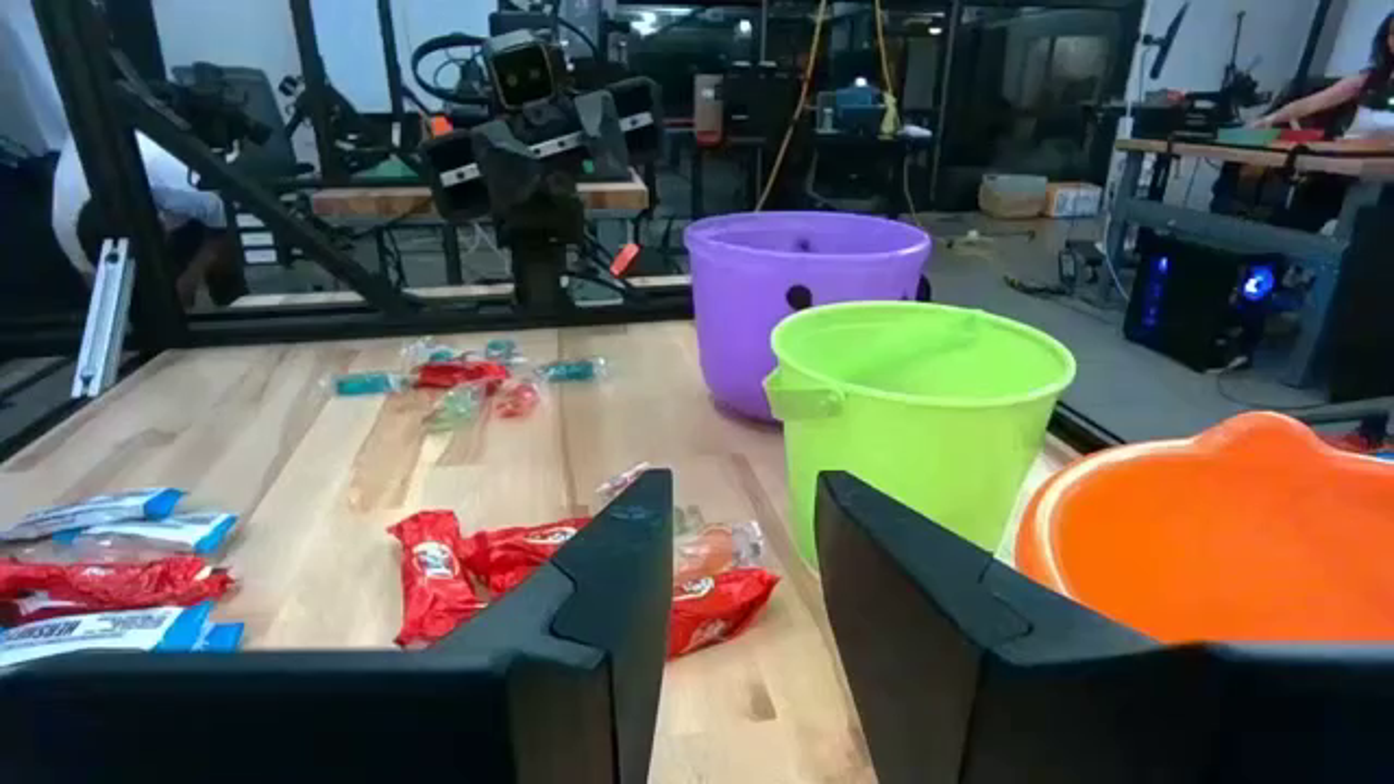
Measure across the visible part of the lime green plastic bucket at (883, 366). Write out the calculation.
Physical size ≈ 11.7 cm
Edge pixels: (787, 438), (1047, 415)
Size in pixels = √((1047 − 787)² + (438 − 415)²) = 261 px
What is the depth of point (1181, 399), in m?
2.418
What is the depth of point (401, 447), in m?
0.491
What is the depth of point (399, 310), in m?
0.721
